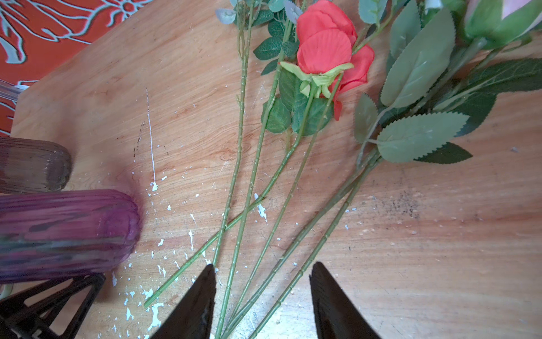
[request] What translation of the gripper, in its own frame, lands the fingertips on the red rose seen at <326, 30>? No need to be exact. Tell me briefly.
[reply] 0.06 metres right, 0.11 metres up and 0.14 metres forward to reach the red rose seen at <326, 30>.
[request] how far is the hand from the green stem seen at <326, 236> at the finger tips
No need to be exact. Tell me briefly.
[reply] 0.10 metres from the fingertips.
[request] L/R offset to the purple vase seen at <68, 233> from the tips? No need to be exact. Tell me briefly.
[reply] My estimate is 0.22 metres left.
[request] Determine if the end effector, advanced 0.062 metres along its pointing direction, would still be short of the purple vase seen at <68, 233>. Yes or no?
[reply] yes
